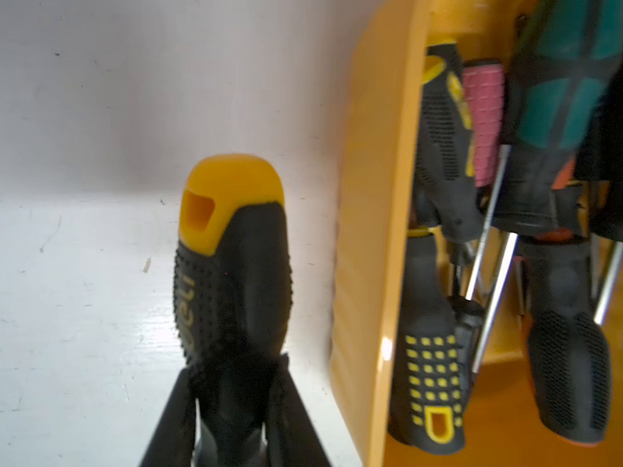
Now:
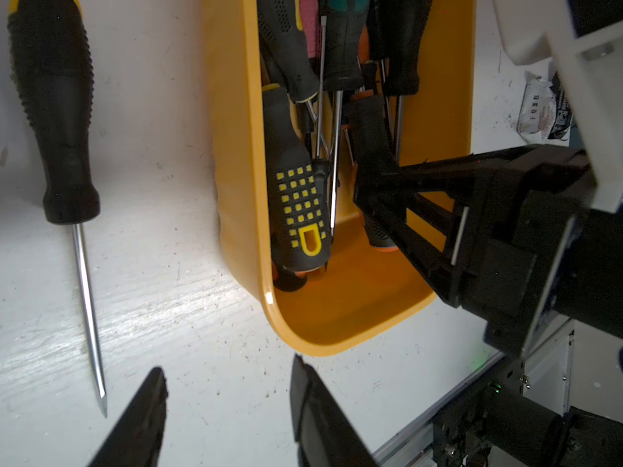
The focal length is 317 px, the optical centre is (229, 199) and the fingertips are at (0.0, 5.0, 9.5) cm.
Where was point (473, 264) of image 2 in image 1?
out of view
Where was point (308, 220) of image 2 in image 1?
[440, 401]
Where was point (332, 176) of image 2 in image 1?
[485, 322]
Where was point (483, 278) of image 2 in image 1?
out of view
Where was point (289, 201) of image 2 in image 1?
[418, 372]
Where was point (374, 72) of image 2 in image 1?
[577, 194]
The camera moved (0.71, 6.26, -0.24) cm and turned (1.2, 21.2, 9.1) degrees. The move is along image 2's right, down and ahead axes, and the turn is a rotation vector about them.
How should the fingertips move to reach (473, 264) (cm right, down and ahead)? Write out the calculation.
Match in image 1: out of view, so can't triangulate
Estimated depth ≈ 13.8 cm
Right of the camera ≈ 10.7 cm
Down from the camera ≈ 2.6 cm
Offset = (right, down, depth) - fingertips = (10.7, 2.6, 13.8) - (0.0, 5.0, 9.5) = (10.7, -2.4, 4.3) cm
If I closed now, would that point be between the fingertips? no
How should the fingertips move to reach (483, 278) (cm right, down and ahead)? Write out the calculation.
Match in image 1: out of view, so can't triangulate
Estimated depth ≈ 13.3 cm
Right of the camera ≈ 10.7 cm
Down from the camera ≈ 3.1 cm
Offset = (right, down, depth) - fingertips = (10.7, 3.1, 13.3) - (0.0, 5.0, 9.5) = (10.7, -1.9, 3.8) cm
If I closed now, would that point be between the fingertips? no
